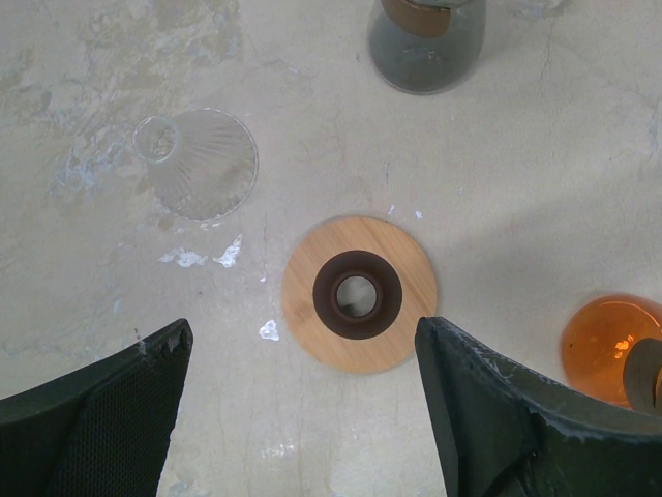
### Which object, the surface at x=274, y=395 or the surface at x=639, y=364, has more distance to the camera?
surface at x=274, y=395

### What distance is the surface at x=563, y=187 from the camera at in inches? Just the number.
13.4

### Report the depth value at the surface at x=160, y=116. Report lengths in inches. Just the number.
14.9

